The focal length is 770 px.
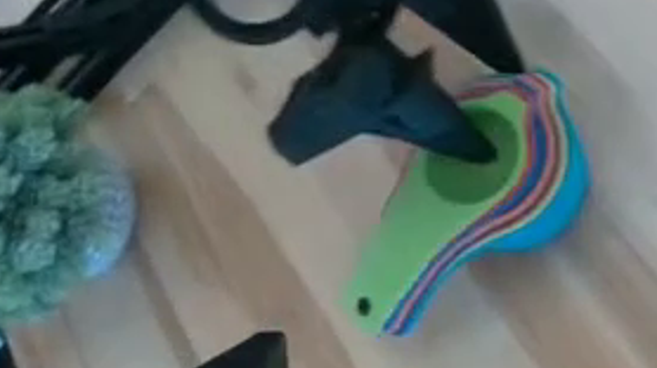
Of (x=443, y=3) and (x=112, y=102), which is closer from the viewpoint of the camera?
(x=443, y=3)

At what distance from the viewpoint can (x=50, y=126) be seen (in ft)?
1.62

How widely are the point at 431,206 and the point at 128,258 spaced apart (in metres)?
0.28

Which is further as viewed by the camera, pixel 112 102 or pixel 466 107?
pixel 112 102

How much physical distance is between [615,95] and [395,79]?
158 mm

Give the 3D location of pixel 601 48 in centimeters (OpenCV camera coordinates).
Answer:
(15.2, -7.5, 41.5)

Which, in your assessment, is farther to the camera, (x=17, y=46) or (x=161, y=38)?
(x=161, y=38)

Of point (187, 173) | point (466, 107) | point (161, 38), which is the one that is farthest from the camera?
point (161, 38)

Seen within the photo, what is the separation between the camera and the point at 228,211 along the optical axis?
526 mm

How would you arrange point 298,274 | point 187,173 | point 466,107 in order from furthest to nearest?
point 187,173
point 298,274
point 466,107

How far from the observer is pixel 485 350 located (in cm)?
40.5

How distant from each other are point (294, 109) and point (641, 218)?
0.19 metres

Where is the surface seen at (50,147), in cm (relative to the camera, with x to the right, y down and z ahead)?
(-16.2, -2.0, 47.9)

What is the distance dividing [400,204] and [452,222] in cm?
3.2

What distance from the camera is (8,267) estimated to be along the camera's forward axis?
47.3 cm

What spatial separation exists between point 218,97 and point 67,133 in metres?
0.10

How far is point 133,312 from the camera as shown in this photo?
0.55 meters

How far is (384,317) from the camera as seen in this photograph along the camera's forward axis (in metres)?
0.38

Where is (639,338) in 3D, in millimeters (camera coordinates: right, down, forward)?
(156, 78, 364)

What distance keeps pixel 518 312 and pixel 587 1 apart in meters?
0.18

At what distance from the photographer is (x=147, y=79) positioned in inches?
23.62

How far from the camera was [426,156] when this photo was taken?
1.230ft

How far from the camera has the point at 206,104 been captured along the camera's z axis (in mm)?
561
